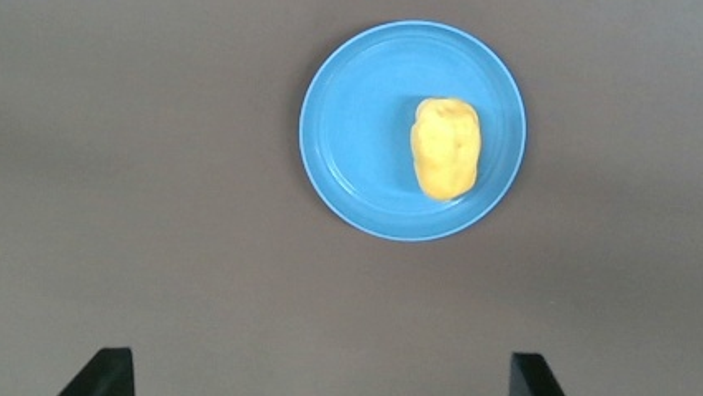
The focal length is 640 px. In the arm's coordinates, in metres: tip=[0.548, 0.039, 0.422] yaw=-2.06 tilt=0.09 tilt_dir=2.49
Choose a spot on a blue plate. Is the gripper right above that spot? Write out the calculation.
Blue plate: pixel (368, 90)
Spot straight below the gripper: (359, 104)
Gap right in the picture ≈ 0.008 m
Gap up in the picture ≈ 0.012 m
Picture right, in the arm's axes = (cos(yaw), sin(yaw)) = (cos(-2.06), sin(-2.06)) = (-0.470, -0.883)
Picture up, in the arm's axes = (-sin(yaw), cos(yaw)) = (0.883, -0.470)
Move = gap right × picture right + gap up × picture up = 0.008 × (-0.470, -0.883) + 0.012 × (0.883, -0.470) = (0.007, -0.013) m
New position = tip + move = (0.548, 0.039) + (0.007, -0.013) = (0.555, 0.026) m
Distance to move = √(0.007² + (-0.013)²) = 0.015 m
Lined up (within 0.02 m)? 0.015 < 0.02, so yes
